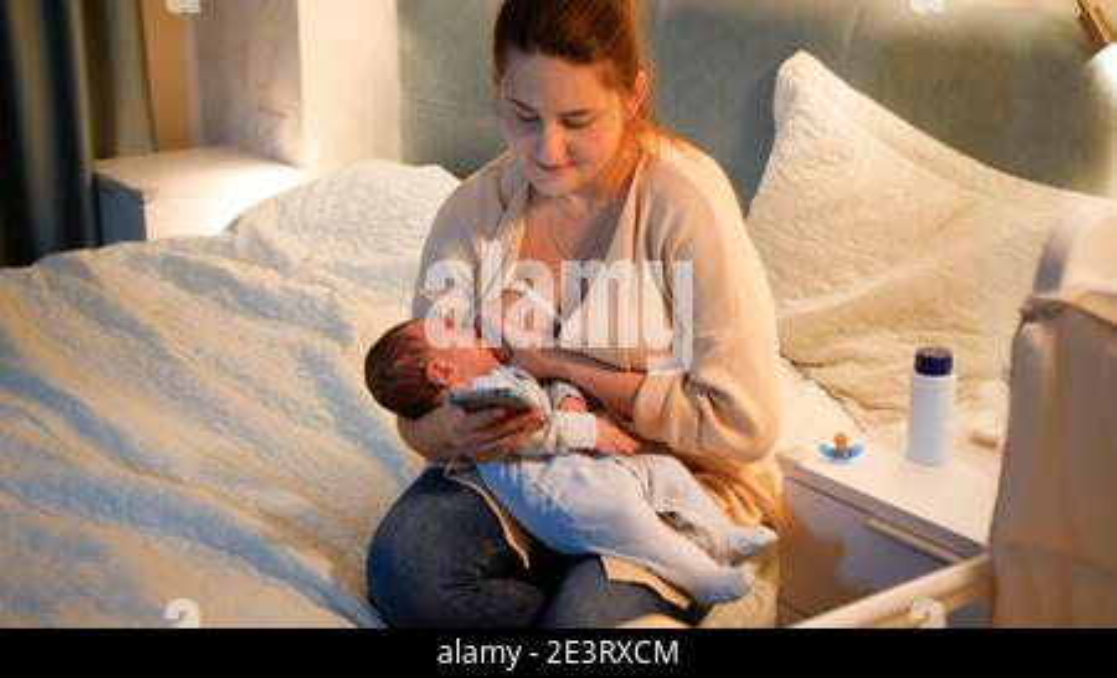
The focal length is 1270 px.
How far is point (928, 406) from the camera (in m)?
1.576
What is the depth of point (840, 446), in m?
1.614
